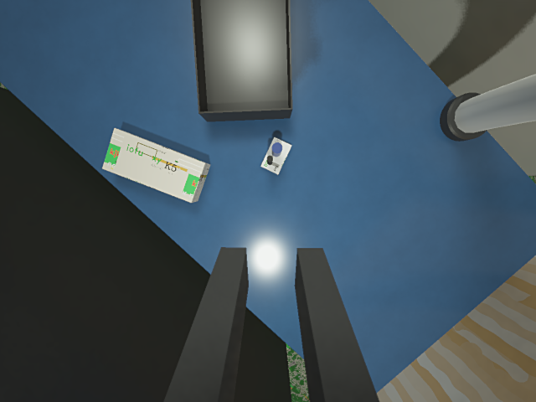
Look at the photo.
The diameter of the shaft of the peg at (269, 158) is 0.011 m.
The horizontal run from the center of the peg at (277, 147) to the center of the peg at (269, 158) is 0.025 m.
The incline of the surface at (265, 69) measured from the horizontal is 0 deg.
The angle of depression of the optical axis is 84 deg.
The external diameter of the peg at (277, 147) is 0.020 m.
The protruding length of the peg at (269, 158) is 0.068 m.
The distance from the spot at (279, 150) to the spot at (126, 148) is 0.296 m.
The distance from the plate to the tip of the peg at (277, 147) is 0.050 m.
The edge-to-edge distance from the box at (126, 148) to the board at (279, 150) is 0.107 m.
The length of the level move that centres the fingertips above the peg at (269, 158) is 0.077 m.
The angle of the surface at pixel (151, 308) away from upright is 0 deg.
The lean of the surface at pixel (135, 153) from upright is 90 deg.
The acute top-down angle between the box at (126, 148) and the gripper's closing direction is 21 deg.
